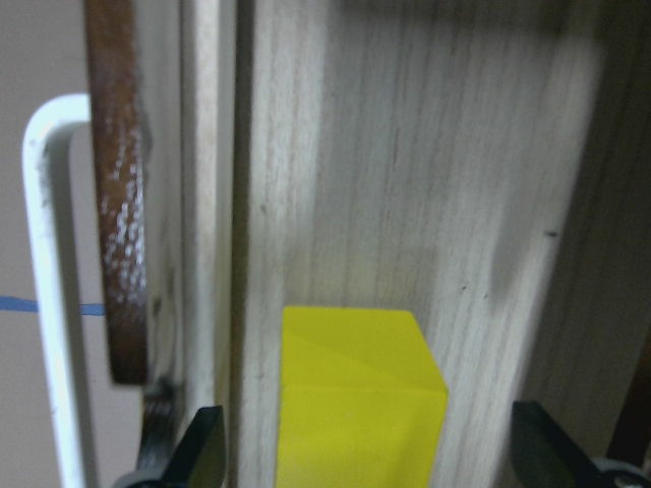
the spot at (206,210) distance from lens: 13 centimetres.
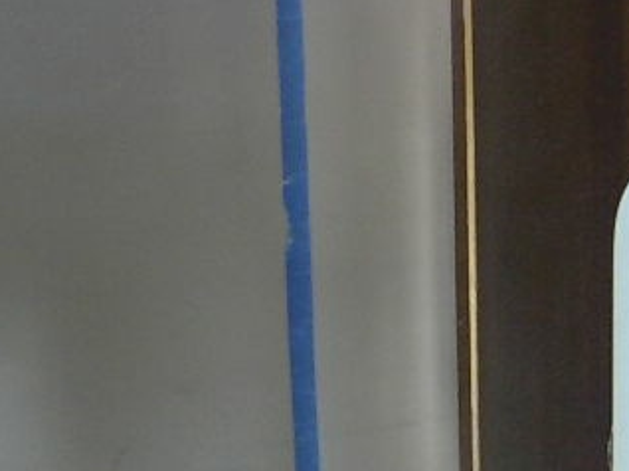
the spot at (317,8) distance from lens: 34 centimetres.
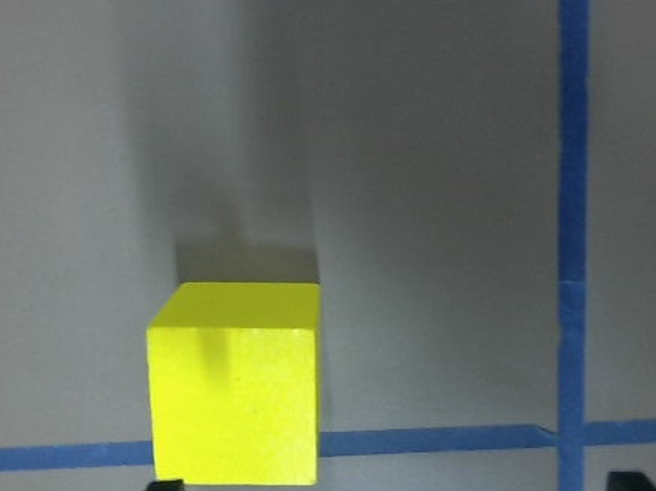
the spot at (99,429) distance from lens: 26 centimetres.
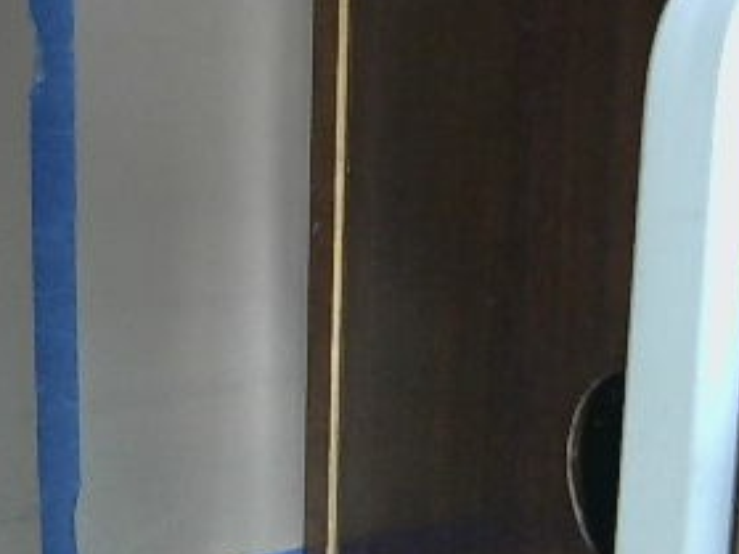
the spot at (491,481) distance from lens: 25 centimetres.
